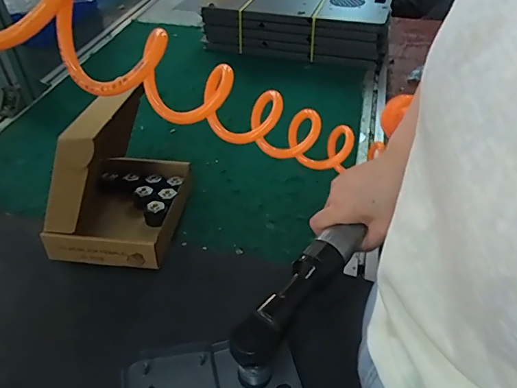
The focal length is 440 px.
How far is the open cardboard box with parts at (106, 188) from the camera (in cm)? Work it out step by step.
Endpoints: (139, 85), (139, 267)
Physical span ≈ 21.7 cm
Span in the image = 267 - 85 = 182 px
Distance from the camera = focal length · physical span / span in the image = 440 · 21.7 / 182 = 52.5 cm
